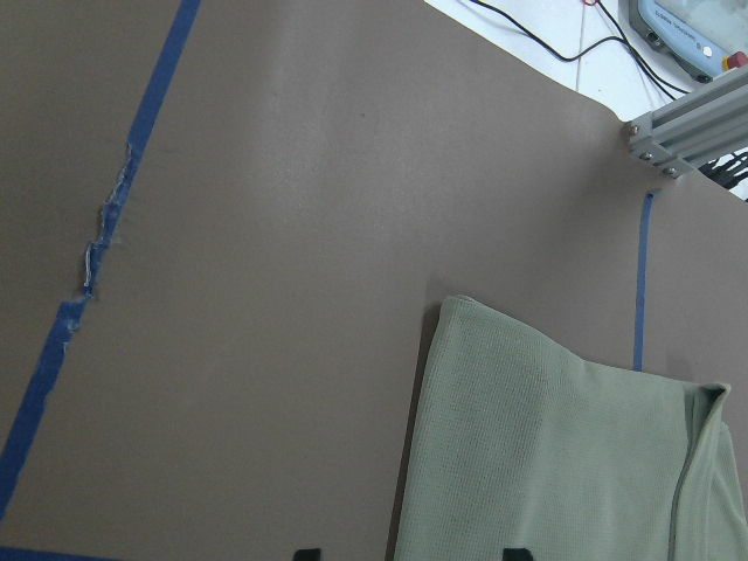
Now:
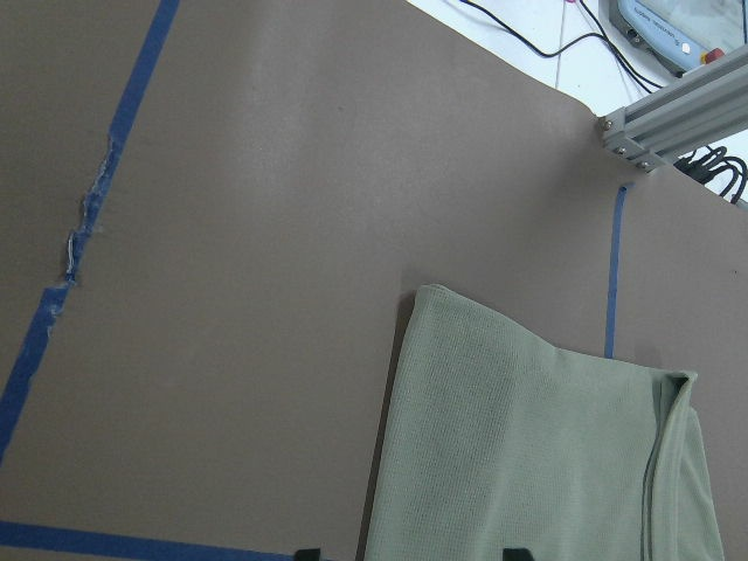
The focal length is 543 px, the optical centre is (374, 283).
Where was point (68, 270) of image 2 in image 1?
[85, 283]
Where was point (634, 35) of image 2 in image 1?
[654, 39]
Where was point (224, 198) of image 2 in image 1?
[245, 207]
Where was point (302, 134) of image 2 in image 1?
[324, 141]
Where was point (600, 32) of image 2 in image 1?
[619, 35]
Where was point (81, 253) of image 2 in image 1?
[98, 265]
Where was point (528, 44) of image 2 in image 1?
[548, 48]
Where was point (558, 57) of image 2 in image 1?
[577, 61]
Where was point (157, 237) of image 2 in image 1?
[176, 249]
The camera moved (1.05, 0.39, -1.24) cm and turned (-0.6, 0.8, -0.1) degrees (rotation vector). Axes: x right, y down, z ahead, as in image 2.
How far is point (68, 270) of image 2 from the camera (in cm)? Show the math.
In image 1: (85, 283)
Lens distortion: small
With the camera's turn undone = (85, 283) rotated by (0.6, -0.8, 0.1) degrees = (75, 277)
Shift in x = 75 - 68 = 7 px, too small to triangulate
Depth by eye ≈ 27.4 cm
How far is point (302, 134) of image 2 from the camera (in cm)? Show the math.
In image 1: (324, 141)
Lens distortion: small
With the camera's turn undone = (324, 141) rotated by (0.6, -0.8, 0.1) degrees = (316, 135)
Shift in x = 316 - 302 = 14 px
Pixels from centre = 316 - 374 = -58 px
Depth = (focal length · move right - pixels from centre · move ahead) / shift = (543 · 1.05 - (-58) · (-1.24)) / 14 = (570.15 - 71.92) / 14 = 498.23 / 14 = 35.6 cm
